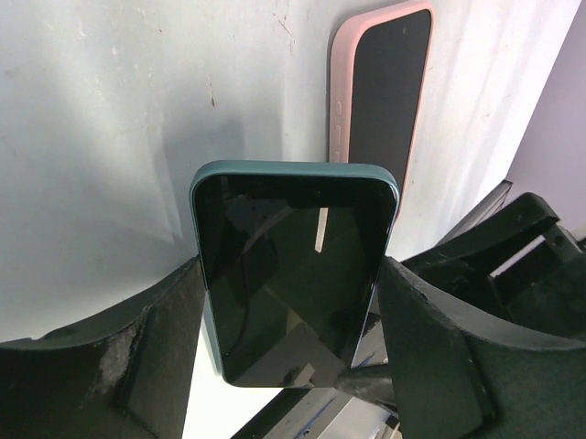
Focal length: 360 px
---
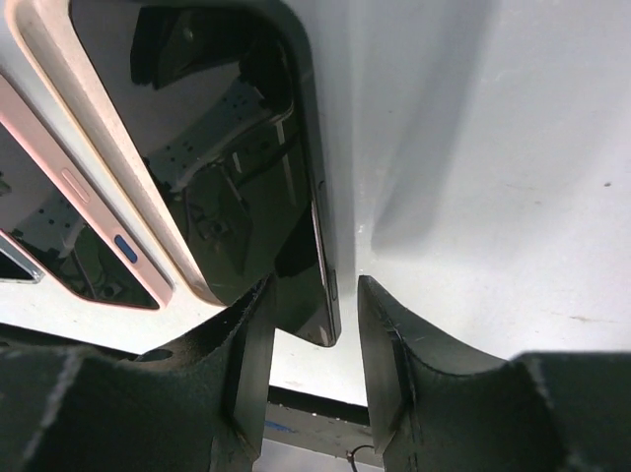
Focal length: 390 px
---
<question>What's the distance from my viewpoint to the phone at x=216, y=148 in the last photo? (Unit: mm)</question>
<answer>124 millimetres.</answer>
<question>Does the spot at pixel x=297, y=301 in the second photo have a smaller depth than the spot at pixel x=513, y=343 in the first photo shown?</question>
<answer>No.</answer>
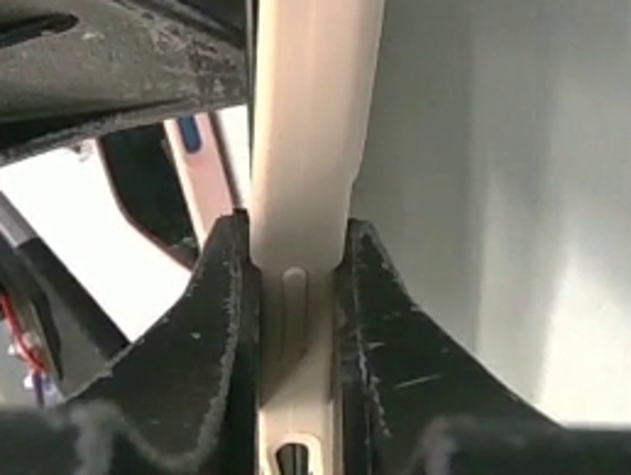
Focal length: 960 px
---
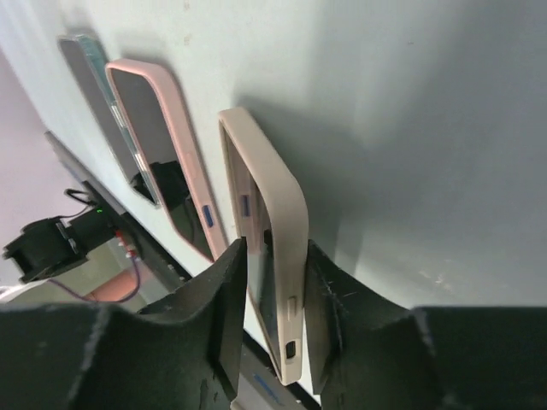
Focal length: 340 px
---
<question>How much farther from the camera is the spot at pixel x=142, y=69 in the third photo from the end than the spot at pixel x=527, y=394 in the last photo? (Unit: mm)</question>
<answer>79 millimetres.</answer>
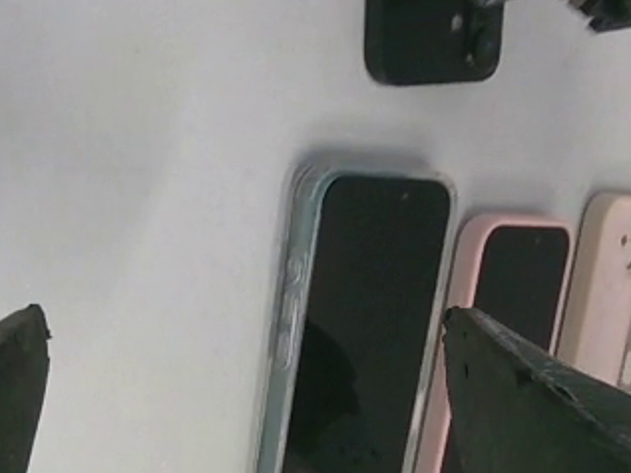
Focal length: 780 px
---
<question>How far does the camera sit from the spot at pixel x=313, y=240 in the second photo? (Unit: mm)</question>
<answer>143 millimetres.</answer>
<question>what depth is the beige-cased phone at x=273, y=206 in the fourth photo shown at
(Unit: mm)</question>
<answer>107 millimetres.</answer>
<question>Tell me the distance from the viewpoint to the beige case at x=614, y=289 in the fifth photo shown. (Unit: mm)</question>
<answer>436 millimetres.</answer>
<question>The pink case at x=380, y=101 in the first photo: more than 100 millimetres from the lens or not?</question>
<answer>Yes.</answer>
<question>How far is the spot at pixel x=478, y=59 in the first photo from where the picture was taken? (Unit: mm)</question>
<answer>296 millimetres.</answer>
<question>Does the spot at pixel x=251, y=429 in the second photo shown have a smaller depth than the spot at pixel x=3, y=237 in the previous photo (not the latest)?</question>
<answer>Yes.</answer>
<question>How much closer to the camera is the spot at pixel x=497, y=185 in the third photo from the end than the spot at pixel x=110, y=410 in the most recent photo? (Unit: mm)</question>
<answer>67 millimetres.</answer>
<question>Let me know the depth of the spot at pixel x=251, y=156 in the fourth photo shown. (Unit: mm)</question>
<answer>118 millimetres.</answer>
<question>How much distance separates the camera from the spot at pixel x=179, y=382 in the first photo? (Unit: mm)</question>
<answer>111 millimetres.</answer>
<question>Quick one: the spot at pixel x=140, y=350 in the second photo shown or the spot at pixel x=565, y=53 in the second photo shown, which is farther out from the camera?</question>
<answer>The spot at pixel x=140, y=350 in the second photo shown.</answer>
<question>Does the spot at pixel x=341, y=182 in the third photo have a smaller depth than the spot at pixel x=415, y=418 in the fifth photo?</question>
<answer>Yes.</answer>
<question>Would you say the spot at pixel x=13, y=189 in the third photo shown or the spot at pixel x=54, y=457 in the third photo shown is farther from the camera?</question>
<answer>The spot at pixel x=13, y=189 in the third photo shown.</answer>
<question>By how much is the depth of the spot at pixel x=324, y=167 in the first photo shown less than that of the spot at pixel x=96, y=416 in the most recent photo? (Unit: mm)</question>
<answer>106 millimetres.</answer>
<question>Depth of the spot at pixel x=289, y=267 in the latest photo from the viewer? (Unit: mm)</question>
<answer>261 millimetres.</answer>
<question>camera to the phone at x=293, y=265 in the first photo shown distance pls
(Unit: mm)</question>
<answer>141 millimetres.</answer>
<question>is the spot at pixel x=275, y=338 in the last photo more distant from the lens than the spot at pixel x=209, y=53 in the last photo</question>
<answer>Yes.</answer>
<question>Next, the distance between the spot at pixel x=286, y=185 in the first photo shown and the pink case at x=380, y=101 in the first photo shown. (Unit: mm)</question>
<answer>94 millimetres.</answer>
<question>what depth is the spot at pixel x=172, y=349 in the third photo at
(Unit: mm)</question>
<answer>94 millimetres.</answer>
